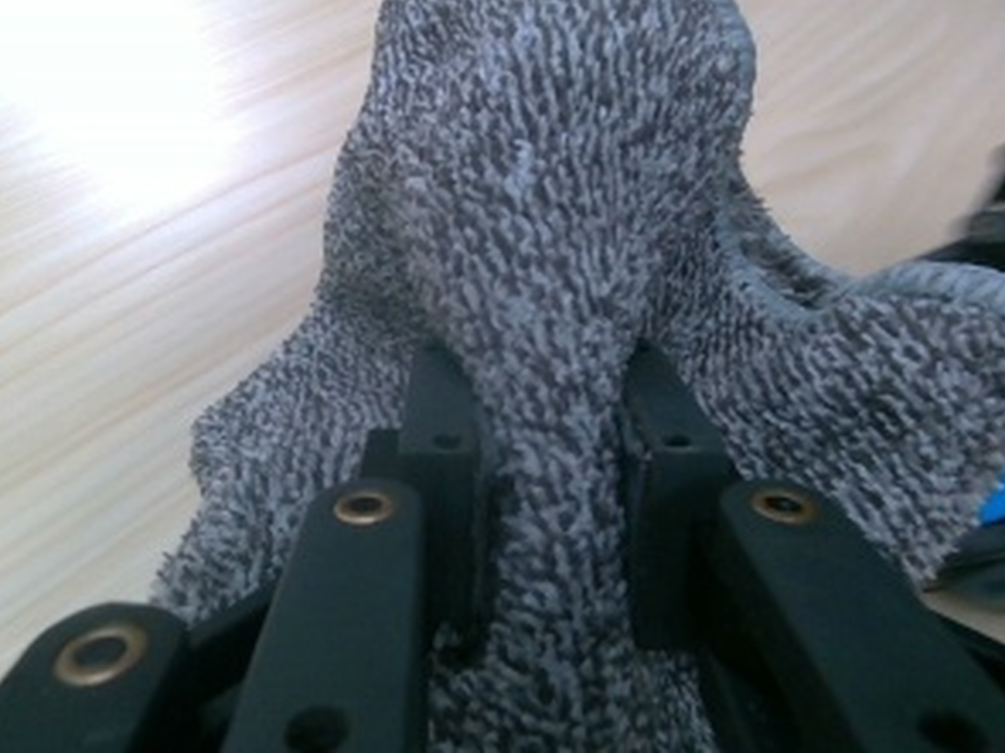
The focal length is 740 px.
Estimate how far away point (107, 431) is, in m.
0.185
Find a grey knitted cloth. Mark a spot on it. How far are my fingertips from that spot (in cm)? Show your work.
Where the fingertips would meet: pixel (523, 393), depth ≈ 11.4 cm
Grey knitted cloth: pixel (557, 155), depth ≈ 8.8 cm
Ahead = object depth − fingertip depth = 8.8 − 11.4 = -2.6 cm
Right of the fingertips ≈ 0.2 cm
Down from the fingertips ≈ -3.0 cm
Distance = √(ahead² + right² + down²) = √((-2.6)² + 0.2² + (-3.0)²) = 4.0 cm
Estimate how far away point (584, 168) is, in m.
0.089
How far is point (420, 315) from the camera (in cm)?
10.4
